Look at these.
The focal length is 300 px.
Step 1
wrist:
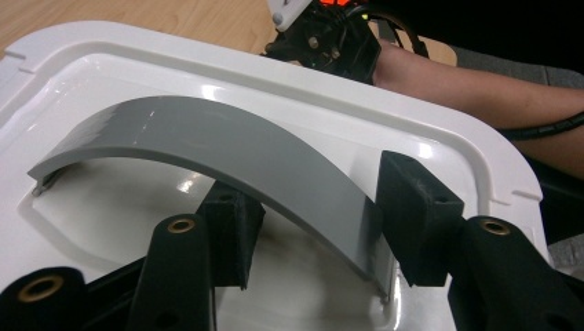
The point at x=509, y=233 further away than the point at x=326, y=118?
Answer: no
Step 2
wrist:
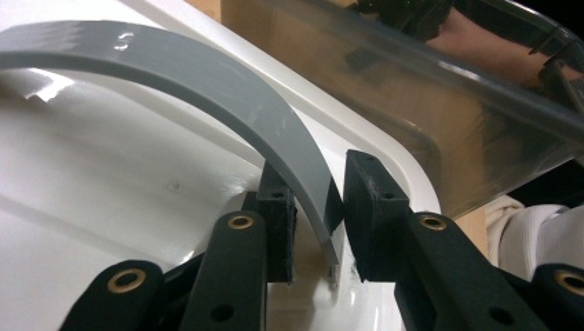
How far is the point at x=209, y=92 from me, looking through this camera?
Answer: 0.069 m
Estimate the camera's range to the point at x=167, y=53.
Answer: 0.071 m
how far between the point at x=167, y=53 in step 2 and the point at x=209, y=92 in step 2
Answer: 0.015 m
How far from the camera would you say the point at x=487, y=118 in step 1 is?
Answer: 0.268 m
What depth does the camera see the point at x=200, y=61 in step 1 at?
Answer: 0.155 m
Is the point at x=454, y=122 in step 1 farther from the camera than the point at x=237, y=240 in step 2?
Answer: yes
